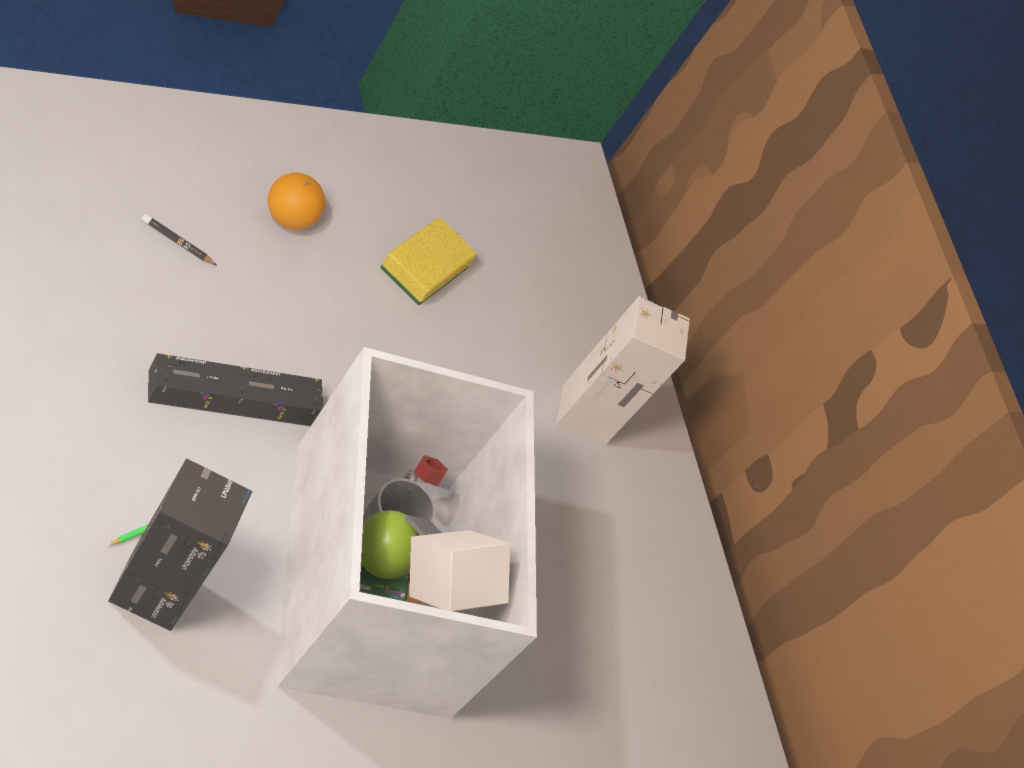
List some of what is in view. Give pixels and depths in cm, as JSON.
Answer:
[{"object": "box", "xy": [623, 370], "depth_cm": 206.7}]

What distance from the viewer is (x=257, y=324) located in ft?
6.730

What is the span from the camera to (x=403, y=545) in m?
1.799

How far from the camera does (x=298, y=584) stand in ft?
6.001

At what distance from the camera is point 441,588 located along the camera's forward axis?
1.730m

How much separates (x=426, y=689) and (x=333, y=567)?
0.626 feet

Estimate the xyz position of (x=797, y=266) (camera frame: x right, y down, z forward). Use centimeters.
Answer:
(35.9, -14.8, 214.4)

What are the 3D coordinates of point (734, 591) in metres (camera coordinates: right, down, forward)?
(0.281, 0.262, 2.151)

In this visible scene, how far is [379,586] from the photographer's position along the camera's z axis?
1837 millimetres

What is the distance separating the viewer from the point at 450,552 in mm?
1715

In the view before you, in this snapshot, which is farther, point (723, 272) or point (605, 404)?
point (723, 272)

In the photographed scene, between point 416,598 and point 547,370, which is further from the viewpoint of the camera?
point 547,370

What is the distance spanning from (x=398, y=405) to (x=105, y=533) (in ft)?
1.128

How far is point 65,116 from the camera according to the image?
2.093 m

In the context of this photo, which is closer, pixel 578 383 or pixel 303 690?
pixel 303 690

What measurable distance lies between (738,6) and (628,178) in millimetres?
332

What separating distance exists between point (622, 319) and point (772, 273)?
235 mm

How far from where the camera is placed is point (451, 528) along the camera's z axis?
1997mm
